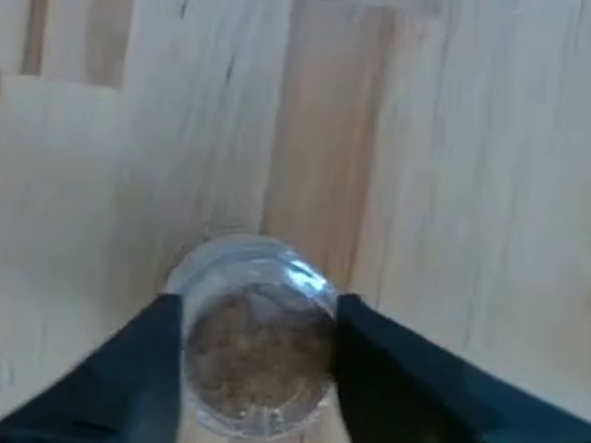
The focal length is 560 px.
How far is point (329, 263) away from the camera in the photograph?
0.17 metres

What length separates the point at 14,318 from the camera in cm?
14.6

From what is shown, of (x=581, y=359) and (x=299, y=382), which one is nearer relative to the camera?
(x=299, y=382)

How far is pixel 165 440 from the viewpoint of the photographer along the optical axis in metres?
0.08

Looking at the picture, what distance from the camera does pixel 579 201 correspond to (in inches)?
7.30

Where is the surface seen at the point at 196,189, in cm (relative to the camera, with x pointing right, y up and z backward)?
(-2.8, 0.9, -15.6)

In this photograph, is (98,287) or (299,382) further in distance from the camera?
(98,287)

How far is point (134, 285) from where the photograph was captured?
0.15m

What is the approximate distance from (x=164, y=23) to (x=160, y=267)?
0.07m

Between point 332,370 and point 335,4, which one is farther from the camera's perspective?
point 335,4

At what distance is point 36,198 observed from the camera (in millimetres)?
145

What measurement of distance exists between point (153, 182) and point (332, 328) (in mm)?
74

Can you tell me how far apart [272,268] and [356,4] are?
0.310 feet

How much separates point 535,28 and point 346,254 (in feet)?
0.28

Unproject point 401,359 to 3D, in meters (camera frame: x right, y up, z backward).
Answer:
(0.014, -0.019, -0.079)

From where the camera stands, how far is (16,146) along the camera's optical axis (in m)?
0.14

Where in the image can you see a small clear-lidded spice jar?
[251, 347]

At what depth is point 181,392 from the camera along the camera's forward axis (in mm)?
95
